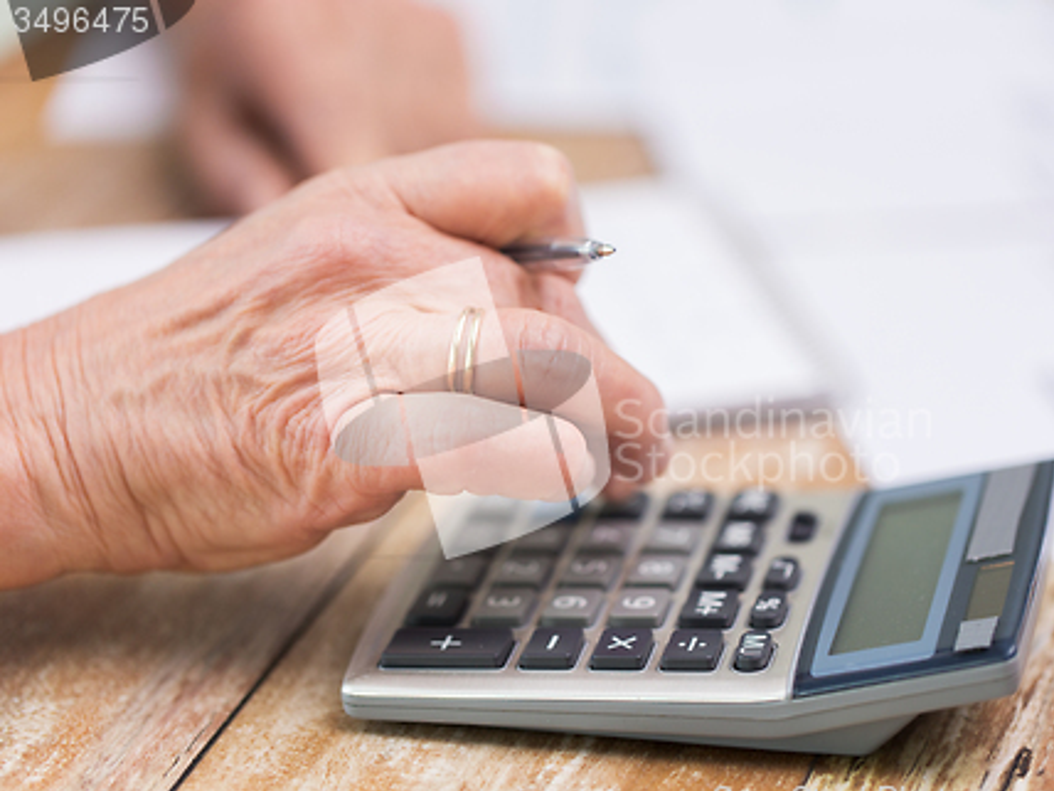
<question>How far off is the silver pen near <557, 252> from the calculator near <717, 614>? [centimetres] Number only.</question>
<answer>8.1</answer>
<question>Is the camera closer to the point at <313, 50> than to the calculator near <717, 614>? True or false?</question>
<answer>False</answer>
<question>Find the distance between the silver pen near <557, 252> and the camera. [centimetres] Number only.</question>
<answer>34.0</answer>
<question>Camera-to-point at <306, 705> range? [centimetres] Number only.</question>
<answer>31.3</answer>
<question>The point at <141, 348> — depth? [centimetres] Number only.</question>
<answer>32.2</answer>
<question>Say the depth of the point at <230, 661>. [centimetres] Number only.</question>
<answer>32.7</answer>
